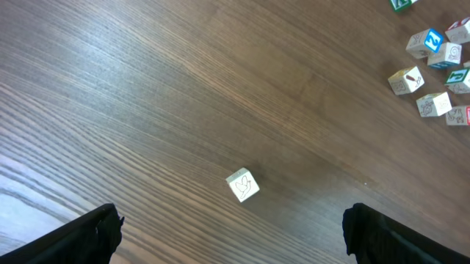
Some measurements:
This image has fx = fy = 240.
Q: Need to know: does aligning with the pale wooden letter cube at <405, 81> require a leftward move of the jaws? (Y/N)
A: N.
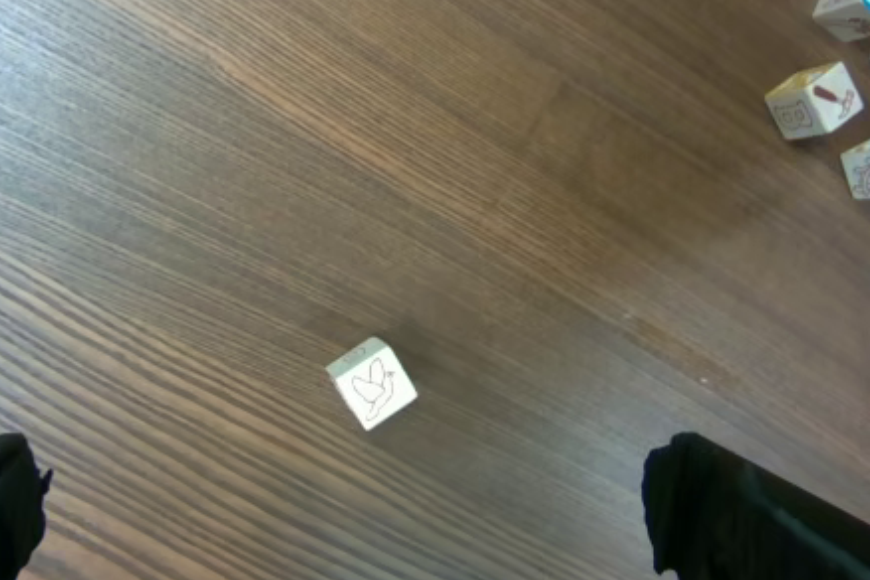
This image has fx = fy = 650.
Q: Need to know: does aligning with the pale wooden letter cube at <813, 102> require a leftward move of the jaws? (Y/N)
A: N.
